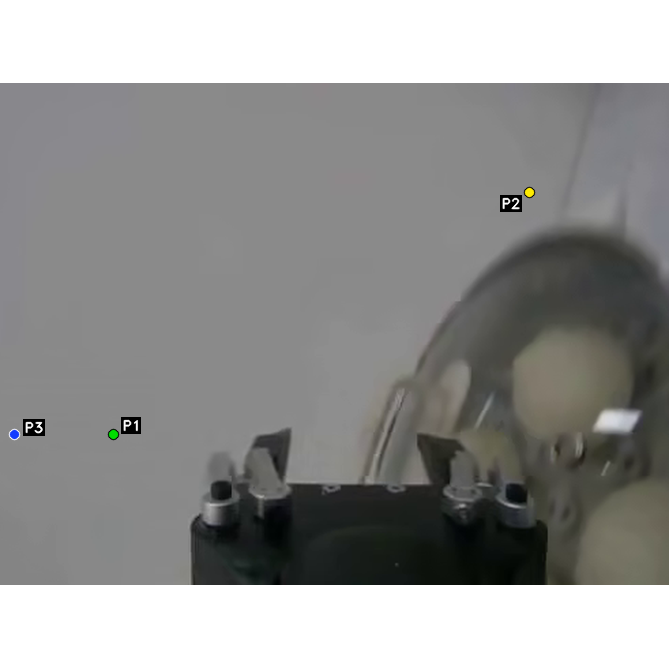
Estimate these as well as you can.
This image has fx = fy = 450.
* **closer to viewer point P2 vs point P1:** point P1
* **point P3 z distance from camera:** 49.3 cm
